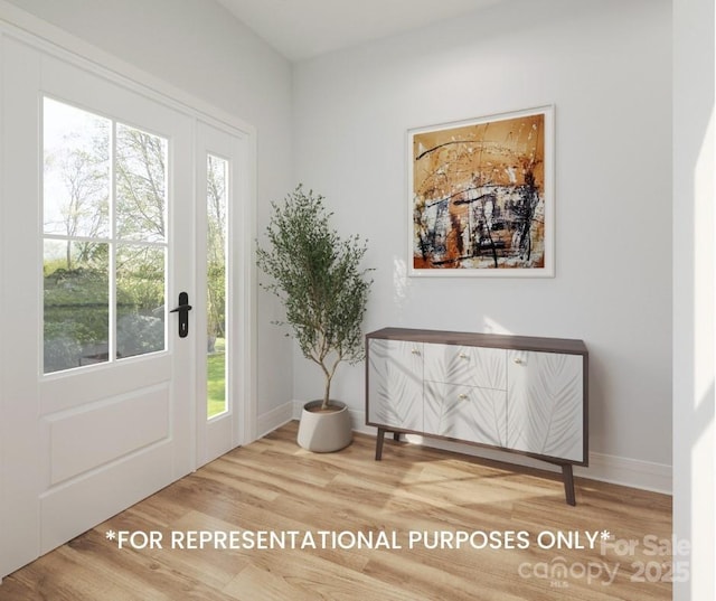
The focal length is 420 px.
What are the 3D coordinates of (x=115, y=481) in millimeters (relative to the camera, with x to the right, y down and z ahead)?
(-1155, 864, 1990)

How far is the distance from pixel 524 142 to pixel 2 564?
123 inches

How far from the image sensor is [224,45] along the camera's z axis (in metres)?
2.54

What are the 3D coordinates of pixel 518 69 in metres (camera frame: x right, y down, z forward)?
(0.94, -1.35, 2.45)

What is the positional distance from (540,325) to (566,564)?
4.03 feet

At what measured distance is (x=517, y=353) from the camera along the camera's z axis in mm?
2154

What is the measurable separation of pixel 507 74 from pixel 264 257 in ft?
6.18

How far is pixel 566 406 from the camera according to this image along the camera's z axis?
205 cm

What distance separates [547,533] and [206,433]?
74.6 inches

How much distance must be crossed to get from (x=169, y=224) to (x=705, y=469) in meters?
2.34

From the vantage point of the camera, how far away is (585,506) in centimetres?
206

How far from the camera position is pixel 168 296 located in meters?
2.26

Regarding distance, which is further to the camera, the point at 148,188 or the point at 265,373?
the point at 265,373

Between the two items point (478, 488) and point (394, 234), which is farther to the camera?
point (394, 234)

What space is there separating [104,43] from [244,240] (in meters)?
1.22

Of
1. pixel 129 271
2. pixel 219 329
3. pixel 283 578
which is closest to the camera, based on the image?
pixel 283 578

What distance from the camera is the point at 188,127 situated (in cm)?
233

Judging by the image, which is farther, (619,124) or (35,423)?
(619,124)

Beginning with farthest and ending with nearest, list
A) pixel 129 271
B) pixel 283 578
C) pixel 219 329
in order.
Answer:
pixel 219 329 → pixel 129 271 → pixel 283 578

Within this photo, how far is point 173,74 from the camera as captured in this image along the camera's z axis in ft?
7.29

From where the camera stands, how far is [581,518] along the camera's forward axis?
195 cm

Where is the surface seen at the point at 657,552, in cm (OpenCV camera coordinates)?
(123, 104, 172)

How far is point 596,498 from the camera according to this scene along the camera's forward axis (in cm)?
213
